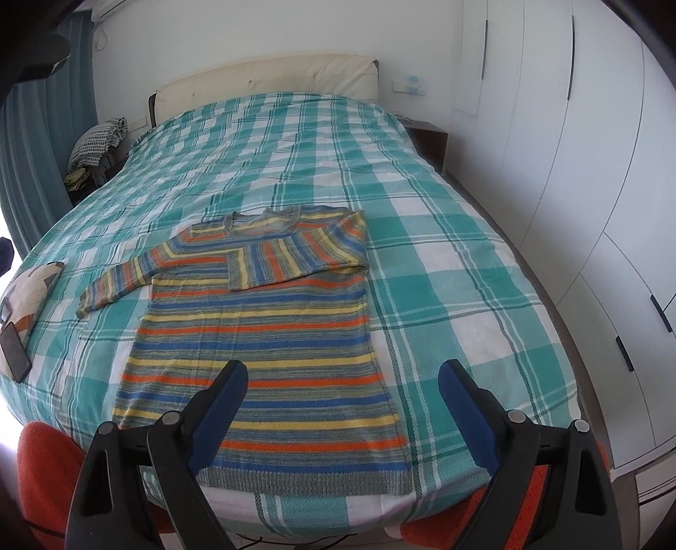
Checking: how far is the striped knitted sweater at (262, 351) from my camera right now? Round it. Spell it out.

thirty-two centimetres

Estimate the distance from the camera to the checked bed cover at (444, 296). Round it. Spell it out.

thirty-eight centimetres

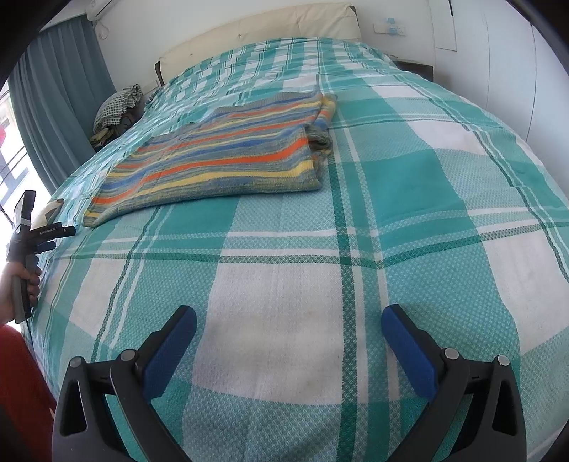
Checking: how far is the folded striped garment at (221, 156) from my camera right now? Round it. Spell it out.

twenty-two centimetres

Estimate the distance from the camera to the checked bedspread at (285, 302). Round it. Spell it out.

eleven centimetres

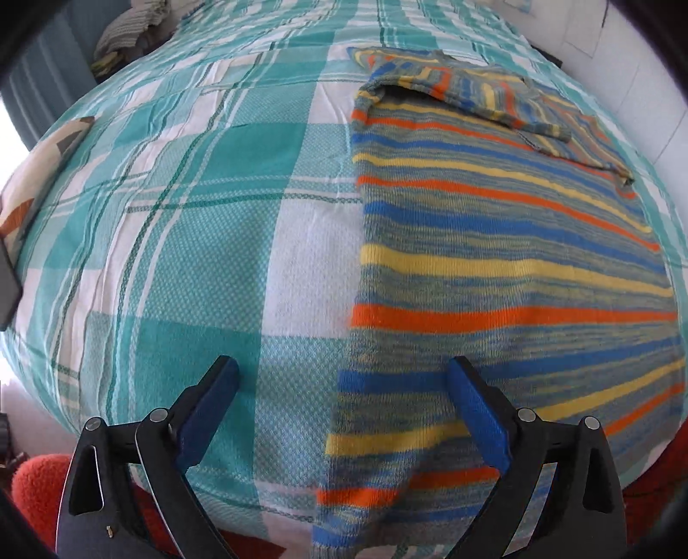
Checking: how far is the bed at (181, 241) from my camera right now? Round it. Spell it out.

fourteen centimetres

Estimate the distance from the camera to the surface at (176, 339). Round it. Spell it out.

twelve centimetres

